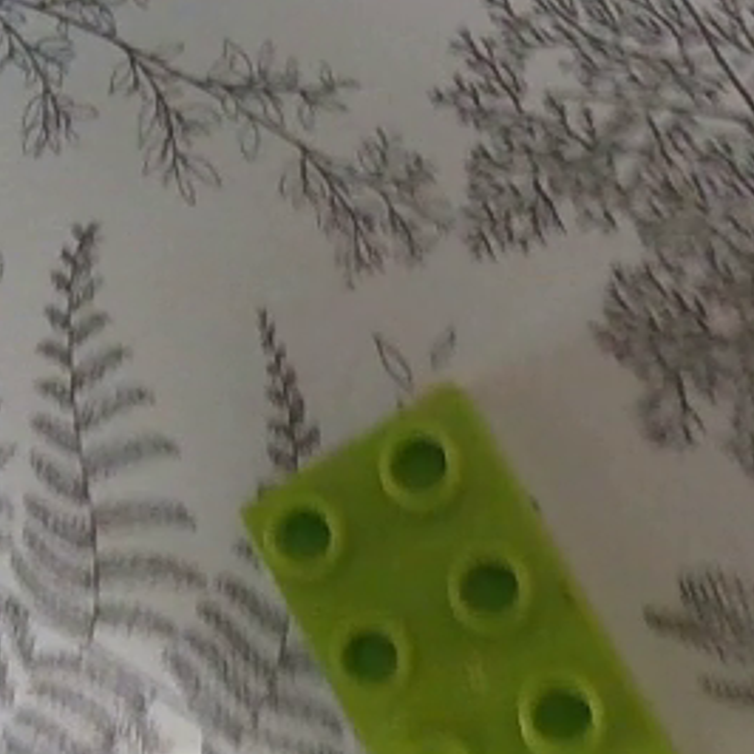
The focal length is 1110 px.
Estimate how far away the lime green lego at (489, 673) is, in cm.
12.6
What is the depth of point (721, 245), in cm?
13.5
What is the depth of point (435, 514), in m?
0.129
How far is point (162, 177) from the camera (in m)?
0.150
